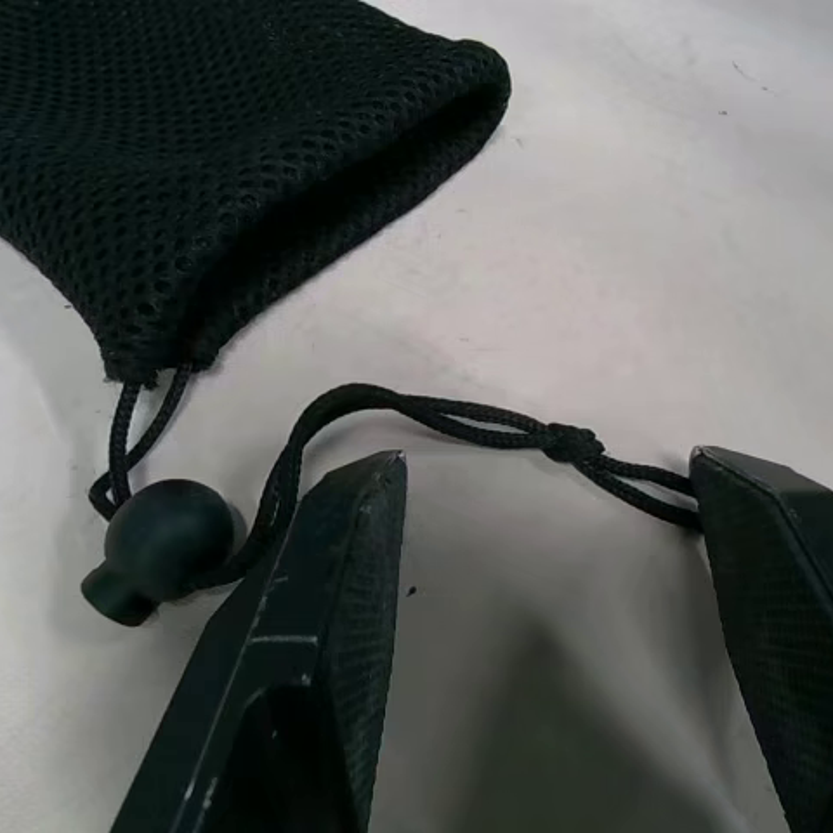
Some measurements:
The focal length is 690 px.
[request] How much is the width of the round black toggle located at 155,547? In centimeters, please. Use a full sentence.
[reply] The width across the round black toggle located at 155,547 works out to 1.4 centimeters.
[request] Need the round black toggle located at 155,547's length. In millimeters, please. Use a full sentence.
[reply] In the real world, the longest dimension of the round black toggle located at 155,547 is about 22 millimeters.
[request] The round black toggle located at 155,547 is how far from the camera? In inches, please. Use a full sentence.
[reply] The round black toggle located at 155,547 lies at roughly 3.5 inches from the camera.
